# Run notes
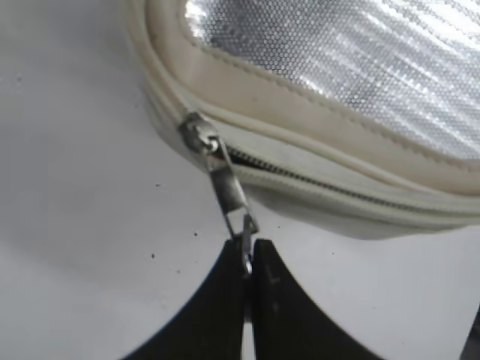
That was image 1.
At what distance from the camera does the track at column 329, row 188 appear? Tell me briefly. Somewhere near 97 mm.
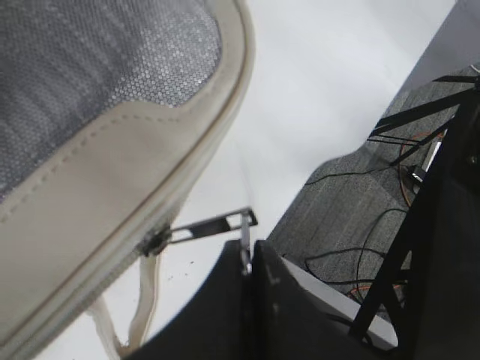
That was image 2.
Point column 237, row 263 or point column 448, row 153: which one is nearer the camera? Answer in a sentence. The nearer one is point column 237, row 263.
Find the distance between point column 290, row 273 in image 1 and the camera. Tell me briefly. Roughly 95 mm from the viewpoint.
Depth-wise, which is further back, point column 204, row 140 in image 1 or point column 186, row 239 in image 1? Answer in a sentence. Point column 186, row 239 in image 1 is the farther one.
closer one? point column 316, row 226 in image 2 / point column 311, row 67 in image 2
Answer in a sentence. The closer one is point column 311, row 67 in image 2.
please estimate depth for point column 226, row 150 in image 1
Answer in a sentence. Its depth is about 94 mm.
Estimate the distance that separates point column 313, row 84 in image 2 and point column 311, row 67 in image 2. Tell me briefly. 17 mm
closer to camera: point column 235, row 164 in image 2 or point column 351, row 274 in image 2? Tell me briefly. Point column 235, row 164 in image 2, I think.
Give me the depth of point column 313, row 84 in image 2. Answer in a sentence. I'd say 325 mm.
